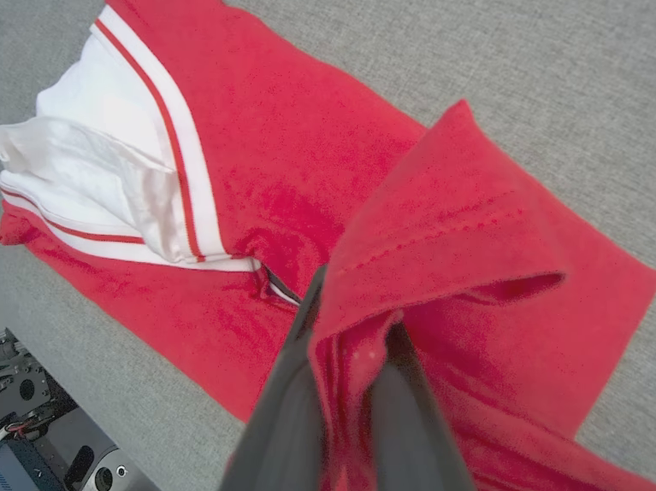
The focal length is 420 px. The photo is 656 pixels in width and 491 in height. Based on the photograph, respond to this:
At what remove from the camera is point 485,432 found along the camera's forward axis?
158mm

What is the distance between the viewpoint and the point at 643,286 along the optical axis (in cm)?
15.2

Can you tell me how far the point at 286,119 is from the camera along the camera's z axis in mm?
191

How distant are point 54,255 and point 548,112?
10.26 inches

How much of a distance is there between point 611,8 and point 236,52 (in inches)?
6.44

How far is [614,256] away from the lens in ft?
0.51

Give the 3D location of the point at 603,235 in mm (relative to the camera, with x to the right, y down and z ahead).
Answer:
(104, -4, 157)

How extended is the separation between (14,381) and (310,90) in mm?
561

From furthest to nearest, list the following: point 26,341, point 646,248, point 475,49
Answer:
1. point 26,341
2. point 475,49
3. point 646,248

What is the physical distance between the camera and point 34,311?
264 mm

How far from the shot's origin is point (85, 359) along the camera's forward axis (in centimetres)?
24.7

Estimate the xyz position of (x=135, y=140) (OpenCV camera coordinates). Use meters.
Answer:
(-0.092, -0.051, 0.201)

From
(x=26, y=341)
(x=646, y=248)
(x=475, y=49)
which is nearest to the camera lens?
(x=646, y=248)

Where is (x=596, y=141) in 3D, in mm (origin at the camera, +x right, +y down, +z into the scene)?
(104, -41, 161)

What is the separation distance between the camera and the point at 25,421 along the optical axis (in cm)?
52.6

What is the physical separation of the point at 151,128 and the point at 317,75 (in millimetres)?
83

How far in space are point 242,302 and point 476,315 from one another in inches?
4.05

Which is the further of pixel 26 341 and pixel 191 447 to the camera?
pixel 26 341

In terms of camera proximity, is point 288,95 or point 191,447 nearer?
point 288,95

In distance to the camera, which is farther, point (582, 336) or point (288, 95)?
point (288, 95)

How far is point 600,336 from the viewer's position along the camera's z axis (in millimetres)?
155

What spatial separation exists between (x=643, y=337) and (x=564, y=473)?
5.7 centimetres

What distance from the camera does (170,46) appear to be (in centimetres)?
20.9
